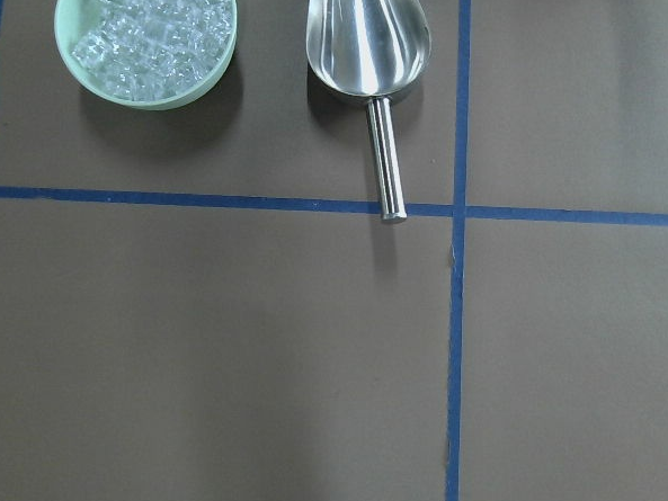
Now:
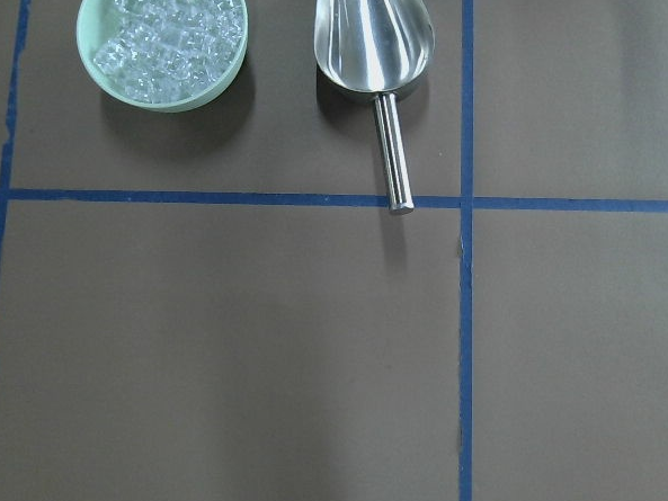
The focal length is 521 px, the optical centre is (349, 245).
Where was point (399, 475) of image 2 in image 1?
[385, 489]
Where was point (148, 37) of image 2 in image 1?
[131, 30]
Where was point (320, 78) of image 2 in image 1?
[311, 78]
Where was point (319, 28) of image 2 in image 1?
[311, 26]
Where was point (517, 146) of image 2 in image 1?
[512, 155]
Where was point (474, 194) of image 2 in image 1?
[467, 203]
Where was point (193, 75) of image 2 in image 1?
[178, 73]
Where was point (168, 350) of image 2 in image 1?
[147, 358]
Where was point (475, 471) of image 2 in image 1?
[462, 485]
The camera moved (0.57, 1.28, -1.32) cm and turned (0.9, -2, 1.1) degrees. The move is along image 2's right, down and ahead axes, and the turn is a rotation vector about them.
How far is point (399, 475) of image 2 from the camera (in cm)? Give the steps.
Same point in image 1: (385, 489)
Lens distortion: small
Corrected for the turn = (385, 489) rotated by (-0.9, 2, -1.1) degrees = (408, 499)
Disparity in y = 499 - 475 = 24 px
Pixels from centre = 499 - 245 = 254 px
Depth = (focal length · move down - pixels from centre · move ahead) / disparity = (521 · 1.28 - 254 · (-1.32)) / 24 = (666.88 - (-335.28)) / 24 = 1002.16 / 24 = 41.8 cm
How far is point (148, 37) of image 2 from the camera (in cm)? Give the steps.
Same point in image 1: (131, 30)
Lens distortion: small
Corrected for the turn = (131, 30) rotated by (-0.9, 2, -1.1) degrees = (149, 46)
Disparity in y = 46 - 37 = 9 px, too small to triangulate
Estimated depth ≈ 42.6 cm
